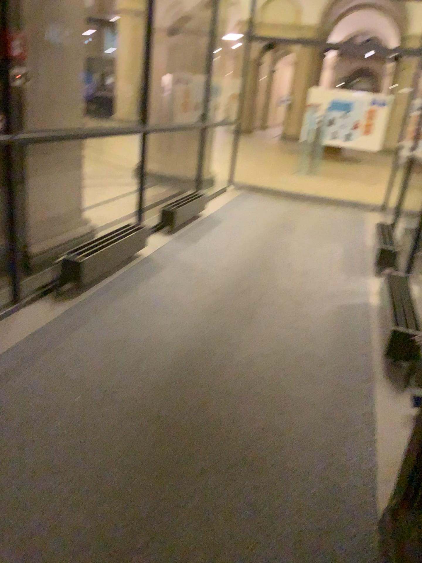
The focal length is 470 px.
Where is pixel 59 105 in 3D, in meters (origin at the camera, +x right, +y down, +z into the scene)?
(-1.24, -1.39, 3.83)

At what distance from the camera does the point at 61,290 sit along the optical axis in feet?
11.7

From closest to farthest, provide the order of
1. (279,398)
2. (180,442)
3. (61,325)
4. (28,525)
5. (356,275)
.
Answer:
(28,525), (180,442), (279,398), (61,325), (356,275)

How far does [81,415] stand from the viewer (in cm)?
228

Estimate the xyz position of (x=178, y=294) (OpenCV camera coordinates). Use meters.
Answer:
(-0.26, 0.16, 3.78)

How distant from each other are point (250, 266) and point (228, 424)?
240cm

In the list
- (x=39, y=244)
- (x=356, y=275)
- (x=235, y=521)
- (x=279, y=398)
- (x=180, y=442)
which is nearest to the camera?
(x=235, y=521)

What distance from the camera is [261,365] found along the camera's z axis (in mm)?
2914

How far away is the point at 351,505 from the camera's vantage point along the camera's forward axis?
195 cm

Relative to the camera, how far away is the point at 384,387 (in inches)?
111

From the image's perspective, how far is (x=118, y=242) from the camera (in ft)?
13.4

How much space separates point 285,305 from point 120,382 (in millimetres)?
1680

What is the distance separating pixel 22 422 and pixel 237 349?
1.38 m

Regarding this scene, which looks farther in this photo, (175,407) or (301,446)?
(175,407)

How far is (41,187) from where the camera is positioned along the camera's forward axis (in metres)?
3.81

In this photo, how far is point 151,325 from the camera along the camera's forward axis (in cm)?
324

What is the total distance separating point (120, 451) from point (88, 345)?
37.3 inches

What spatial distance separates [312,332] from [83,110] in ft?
9.23

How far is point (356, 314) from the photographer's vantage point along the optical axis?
3.76 meters

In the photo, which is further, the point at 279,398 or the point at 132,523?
the point at 279,398

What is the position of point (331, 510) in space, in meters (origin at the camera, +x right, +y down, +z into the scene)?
(0.50, 0.97, 1.92)

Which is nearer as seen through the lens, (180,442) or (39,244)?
(180,442)

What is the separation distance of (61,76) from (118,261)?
1574 mm
